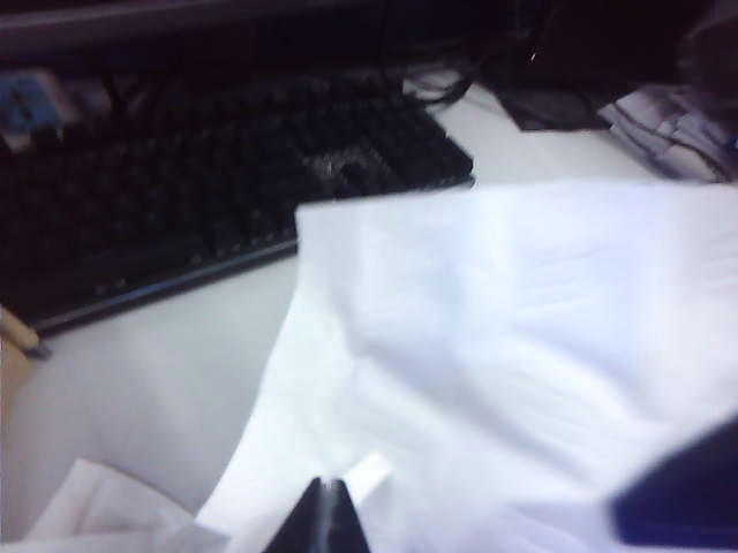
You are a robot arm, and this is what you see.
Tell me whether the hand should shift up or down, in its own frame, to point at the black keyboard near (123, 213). down
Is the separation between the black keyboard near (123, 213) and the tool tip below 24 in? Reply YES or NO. YES
